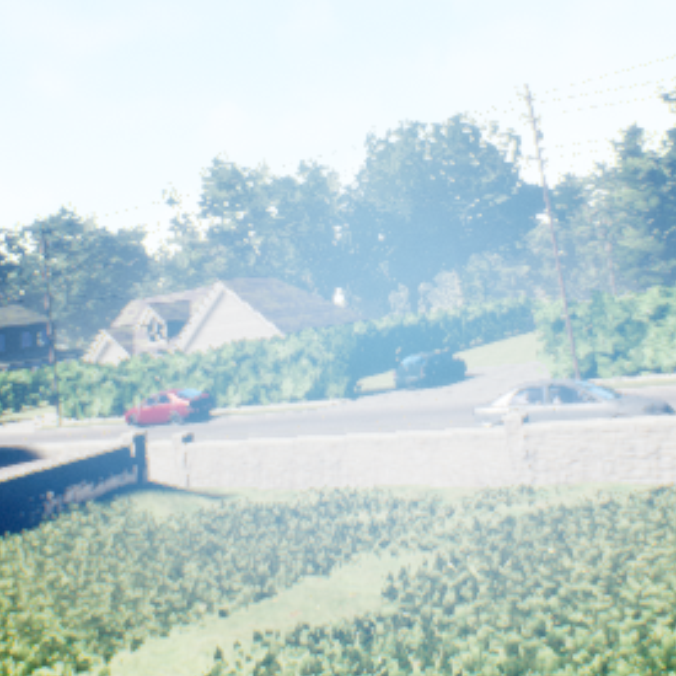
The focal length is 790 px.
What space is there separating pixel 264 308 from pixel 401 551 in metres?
43.9

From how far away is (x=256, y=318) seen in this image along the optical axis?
181ft

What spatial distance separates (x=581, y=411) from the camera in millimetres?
19387

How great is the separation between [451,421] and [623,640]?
67.3ft

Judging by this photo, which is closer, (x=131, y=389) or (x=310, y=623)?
(x=310, y=623)

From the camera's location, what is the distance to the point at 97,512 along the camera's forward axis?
17.2m

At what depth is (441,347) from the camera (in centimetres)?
6329

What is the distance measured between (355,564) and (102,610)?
338 cm

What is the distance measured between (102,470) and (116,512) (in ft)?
5.71

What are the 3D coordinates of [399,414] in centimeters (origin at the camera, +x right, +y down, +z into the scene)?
(246, 270, 3117)

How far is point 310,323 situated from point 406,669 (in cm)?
4956

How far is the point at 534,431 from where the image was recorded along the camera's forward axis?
55.0ft

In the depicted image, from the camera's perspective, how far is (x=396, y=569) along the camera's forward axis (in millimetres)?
10905

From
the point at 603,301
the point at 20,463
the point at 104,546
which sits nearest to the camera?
the point at 104,546

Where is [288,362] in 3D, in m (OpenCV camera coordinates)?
(-2.39, 0.96, 41.13)

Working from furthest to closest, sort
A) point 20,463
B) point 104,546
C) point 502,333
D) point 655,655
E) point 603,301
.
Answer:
point 502,333 > point 603,301 > point 20,463 > point 104,546 > point 655,655

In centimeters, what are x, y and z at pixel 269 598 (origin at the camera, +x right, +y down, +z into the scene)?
(-76, 291, 981)

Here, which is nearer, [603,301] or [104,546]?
[104,546]

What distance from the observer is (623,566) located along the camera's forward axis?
30.8 ft

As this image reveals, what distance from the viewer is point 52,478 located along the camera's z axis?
18259 millimetres

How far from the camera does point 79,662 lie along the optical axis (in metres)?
7.67

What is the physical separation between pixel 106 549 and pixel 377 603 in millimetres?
6626

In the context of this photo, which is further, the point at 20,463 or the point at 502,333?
the point at 502,333
